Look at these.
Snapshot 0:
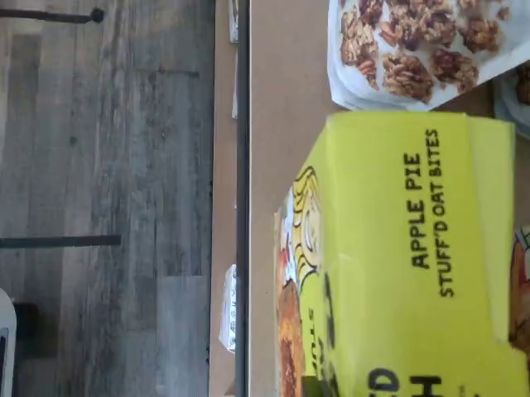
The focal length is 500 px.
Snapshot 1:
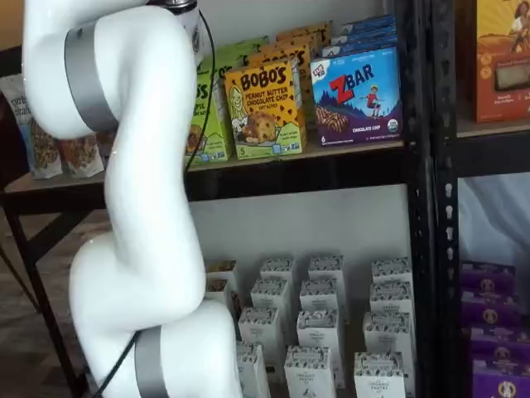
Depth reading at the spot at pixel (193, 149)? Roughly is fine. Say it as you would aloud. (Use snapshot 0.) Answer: One thousand twenty-nine millimetres.
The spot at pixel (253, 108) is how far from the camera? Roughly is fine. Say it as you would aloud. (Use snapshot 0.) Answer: Two hundred eighty-six millimetres.
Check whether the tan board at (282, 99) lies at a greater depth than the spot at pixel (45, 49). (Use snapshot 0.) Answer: No.
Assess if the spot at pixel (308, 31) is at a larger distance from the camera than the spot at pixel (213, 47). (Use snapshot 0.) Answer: No.
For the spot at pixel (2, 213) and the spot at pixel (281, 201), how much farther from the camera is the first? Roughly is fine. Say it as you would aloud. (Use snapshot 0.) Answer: Six hundred sixty-nine millimetres.
